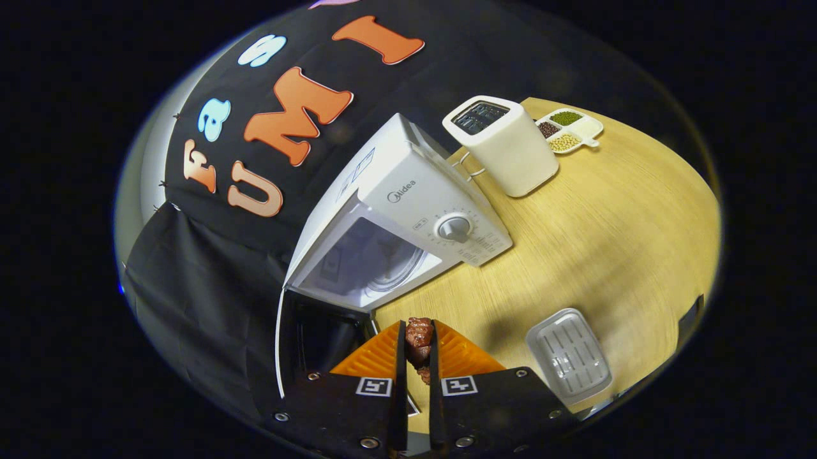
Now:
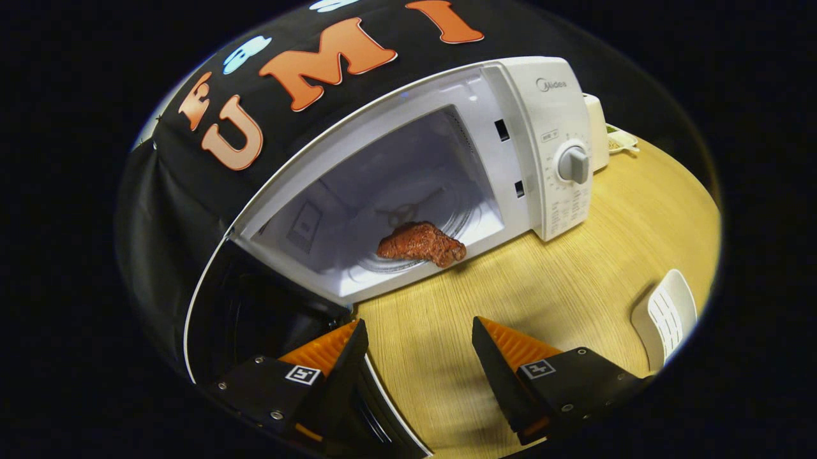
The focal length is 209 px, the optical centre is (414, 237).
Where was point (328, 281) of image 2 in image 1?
[352, 298]
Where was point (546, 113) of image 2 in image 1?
[408, 212]
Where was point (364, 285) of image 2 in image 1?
[374, 299]
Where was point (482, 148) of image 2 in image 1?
[392, 231]
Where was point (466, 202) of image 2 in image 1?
hidden
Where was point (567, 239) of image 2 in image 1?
[498, 262]
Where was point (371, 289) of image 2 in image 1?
[378, 300]
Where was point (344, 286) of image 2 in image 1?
[363, 300]
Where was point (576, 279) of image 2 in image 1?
[498, 297]
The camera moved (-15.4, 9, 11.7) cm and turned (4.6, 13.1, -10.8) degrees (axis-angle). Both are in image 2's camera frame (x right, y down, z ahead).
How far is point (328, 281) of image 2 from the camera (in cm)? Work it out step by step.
Match in image 1: (352, 298)
Lens distortion: too large to triangulate
Depth by eye ≈ 30.6 cm
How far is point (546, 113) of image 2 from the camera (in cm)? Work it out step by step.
Match in image 1: (408, 212)
Lens distortion: too large to triangulate
Depth by eye ≈ 10.6 cm
